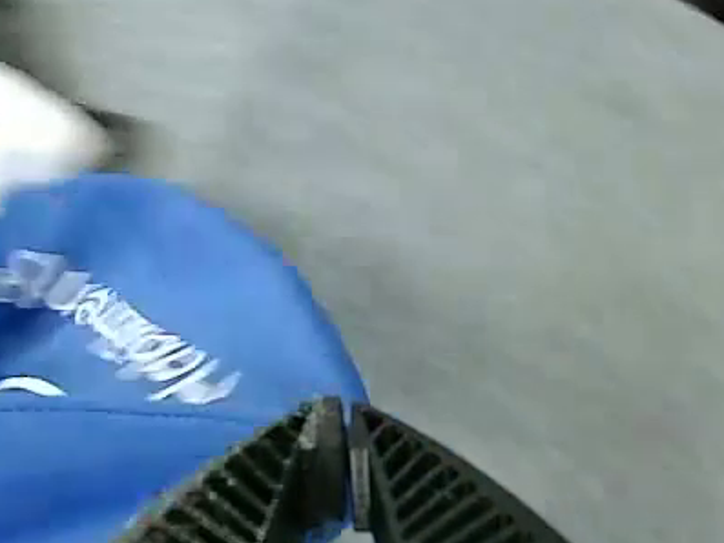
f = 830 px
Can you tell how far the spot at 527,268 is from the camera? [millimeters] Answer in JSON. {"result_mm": 365}
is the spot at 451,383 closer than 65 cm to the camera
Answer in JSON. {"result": true}
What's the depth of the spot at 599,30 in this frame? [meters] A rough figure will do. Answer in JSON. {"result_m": 0.40}
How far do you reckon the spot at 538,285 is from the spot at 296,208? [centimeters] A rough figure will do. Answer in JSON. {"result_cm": 11}
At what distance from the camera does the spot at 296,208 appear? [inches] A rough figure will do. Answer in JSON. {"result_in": 14}
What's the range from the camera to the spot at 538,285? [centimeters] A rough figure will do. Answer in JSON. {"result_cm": 36}
